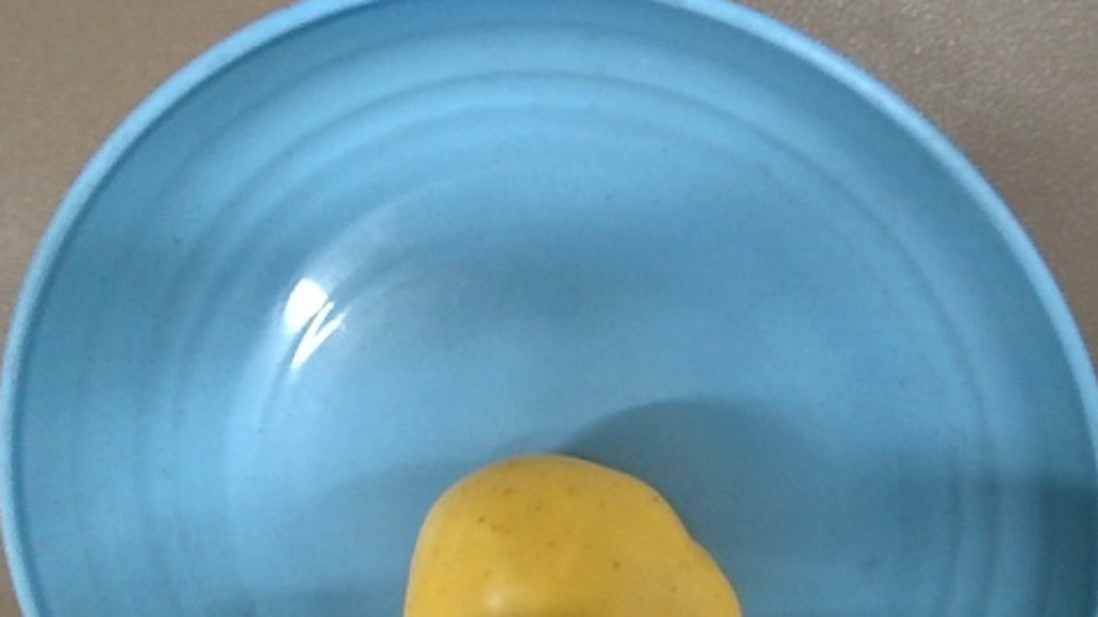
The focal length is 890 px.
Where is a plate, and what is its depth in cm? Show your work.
Location: (466, 215)
Endpoints: (1, 405), (1094, 381)
Span in pixels = √((1094 − 1)² + (405 − 381)²) = 1093 px
True span ≈ 18.6 cm
Distance = focal length × true span ÷ span in pixels = 890 × 18.6 ÷ 1093 = 15.1 cm
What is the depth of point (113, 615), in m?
0.178
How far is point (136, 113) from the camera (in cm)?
13.8
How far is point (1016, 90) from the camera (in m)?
0.148
